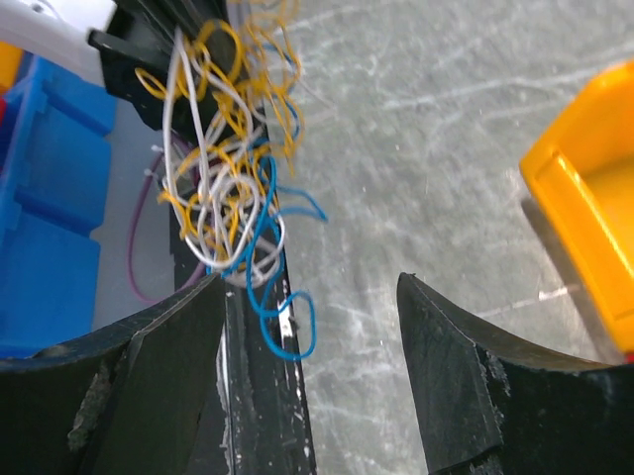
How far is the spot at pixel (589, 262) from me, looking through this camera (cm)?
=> 20.0 cm.
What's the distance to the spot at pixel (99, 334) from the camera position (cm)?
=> 8.8 cm.
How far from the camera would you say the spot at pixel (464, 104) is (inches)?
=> 12.2 in.
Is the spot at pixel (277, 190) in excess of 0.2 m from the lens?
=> Yes.
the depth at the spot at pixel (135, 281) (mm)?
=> 401 mm.
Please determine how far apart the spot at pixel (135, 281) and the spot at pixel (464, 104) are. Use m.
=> 0.355 m.
